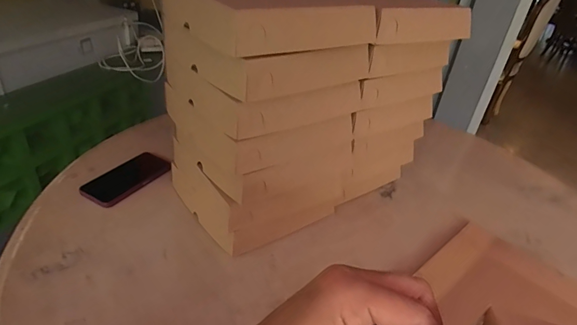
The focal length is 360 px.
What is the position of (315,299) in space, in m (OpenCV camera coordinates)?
(0.014, 0.072, 0.191)

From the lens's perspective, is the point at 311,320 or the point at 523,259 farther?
the point at 523,259

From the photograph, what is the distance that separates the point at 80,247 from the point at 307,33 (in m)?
0.479

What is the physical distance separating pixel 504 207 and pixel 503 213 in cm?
2.7

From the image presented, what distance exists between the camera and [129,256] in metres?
0.586

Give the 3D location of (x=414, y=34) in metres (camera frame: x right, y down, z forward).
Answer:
(0.200, -0.202, 0.571)

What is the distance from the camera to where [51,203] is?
64.3 cm

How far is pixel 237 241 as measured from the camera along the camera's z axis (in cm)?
57.1

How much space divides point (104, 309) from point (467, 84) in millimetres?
1708

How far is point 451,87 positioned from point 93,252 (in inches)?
65.13

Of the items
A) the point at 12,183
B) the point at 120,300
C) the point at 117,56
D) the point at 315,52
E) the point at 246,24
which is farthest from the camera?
the point at 117,56

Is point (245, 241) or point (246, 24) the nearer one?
point (246, 24)

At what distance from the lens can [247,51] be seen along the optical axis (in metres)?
0.415

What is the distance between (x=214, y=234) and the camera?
61.6cm

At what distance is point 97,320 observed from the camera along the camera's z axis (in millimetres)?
486

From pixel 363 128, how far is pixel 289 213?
7.93 inches

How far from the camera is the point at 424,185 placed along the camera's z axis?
2.798 feet

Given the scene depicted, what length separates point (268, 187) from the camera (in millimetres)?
542

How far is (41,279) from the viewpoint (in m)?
0.521

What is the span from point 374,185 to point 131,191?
48.7cm

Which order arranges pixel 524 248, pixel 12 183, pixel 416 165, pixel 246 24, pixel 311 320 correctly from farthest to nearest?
pixel 12 183 > pixel 416 165 > pixel 524 248 > pixel 246 24 > pixel 311 320

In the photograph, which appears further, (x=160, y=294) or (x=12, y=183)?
(x=12, y=183)

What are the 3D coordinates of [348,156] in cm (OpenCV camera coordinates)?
(10.5, -1.0, 62.9)
